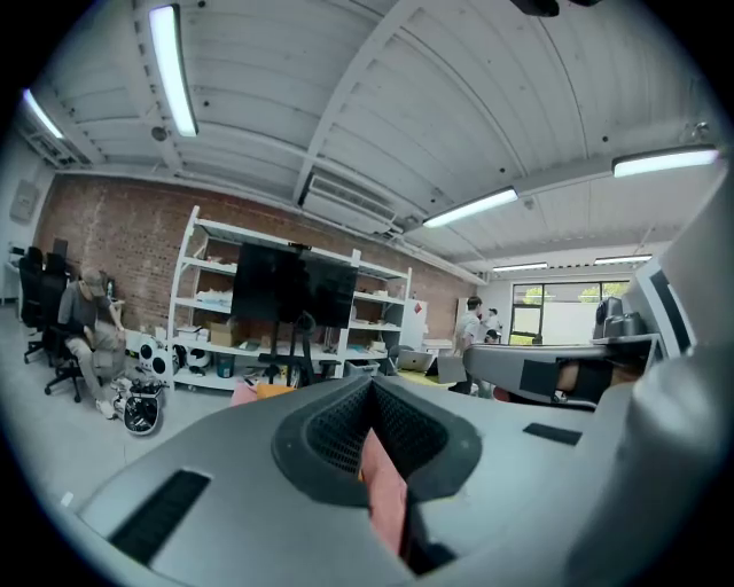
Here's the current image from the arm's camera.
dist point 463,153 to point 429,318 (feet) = 10.9
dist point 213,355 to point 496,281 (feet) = 22.5
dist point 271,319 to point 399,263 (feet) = 8.6
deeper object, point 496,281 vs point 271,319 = point 496,281
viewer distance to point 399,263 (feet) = 11.3
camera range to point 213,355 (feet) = 5.3
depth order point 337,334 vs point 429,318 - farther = point 429,318
